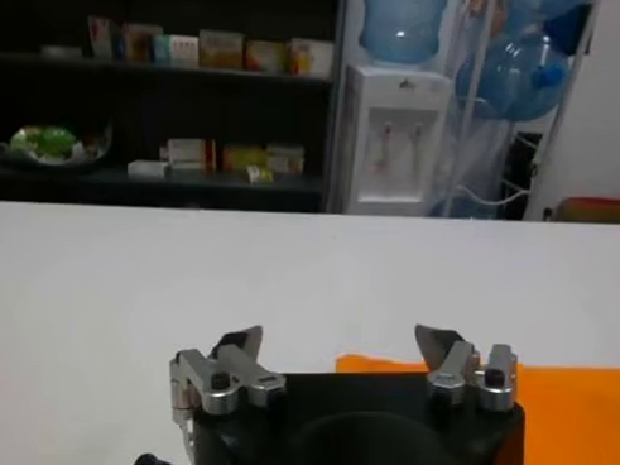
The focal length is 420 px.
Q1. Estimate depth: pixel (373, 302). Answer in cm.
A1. Pixel (373, 302) is at a depth of 38.6cm.

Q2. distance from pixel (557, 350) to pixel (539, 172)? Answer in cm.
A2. distance from pixel (557, 350) to pixel (539, 172) is roughly 137.4cm

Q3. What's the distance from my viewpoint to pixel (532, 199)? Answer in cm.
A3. Looking through the camera, pixel (532, 199) is about 164.2cm away.

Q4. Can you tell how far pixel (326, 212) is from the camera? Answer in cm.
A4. Pixel (326, 212) has a depth from the camera of 163.4cm.

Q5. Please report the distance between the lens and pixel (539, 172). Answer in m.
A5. Pixel (539, 172) has a depth from the camera of 1.514m.

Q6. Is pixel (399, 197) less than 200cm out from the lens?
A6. yep

